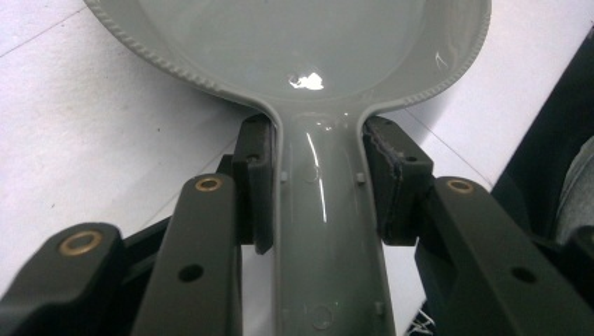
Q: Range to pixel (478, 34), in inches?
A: Looking through the camera, pixel (478, 34) is about 5.0in away.
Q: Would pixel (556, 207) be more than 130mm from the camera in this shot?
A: yes
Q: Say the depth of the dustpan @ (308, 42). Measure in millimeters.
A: In this image, the depth of the dustpan @ (308, 42) is roughly 135mm.
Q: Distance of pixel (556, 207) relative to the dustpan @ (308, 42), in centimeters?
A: The straight-line distance between the dustpan @ (308, 42) and pixel (556, 207) is 22.6cm.
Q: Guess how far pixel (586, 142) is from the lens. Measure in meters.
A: Seen from the camera, pixel (586, 142) lies at a depth of 0.251m.
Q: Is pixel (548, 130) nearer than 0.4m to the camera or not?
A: yes
